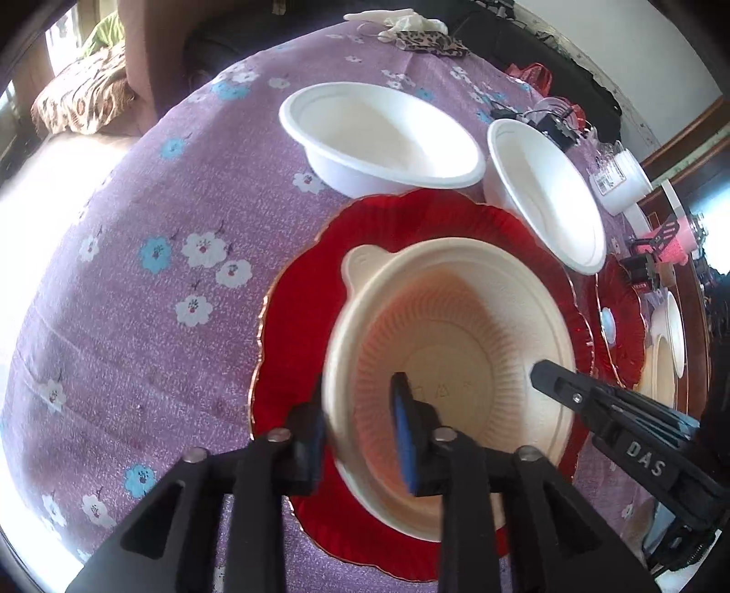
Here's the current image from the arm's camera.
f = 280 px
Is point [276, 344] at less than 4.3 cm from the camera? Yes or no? no
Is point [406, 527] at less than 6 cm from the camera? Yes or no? no
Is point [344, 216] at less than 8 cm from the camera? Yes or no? no
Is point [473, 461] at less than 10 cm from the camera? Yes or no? yes
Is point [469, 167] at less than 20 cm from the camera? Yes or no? yes
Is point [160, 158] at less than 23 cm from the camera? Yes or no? yes
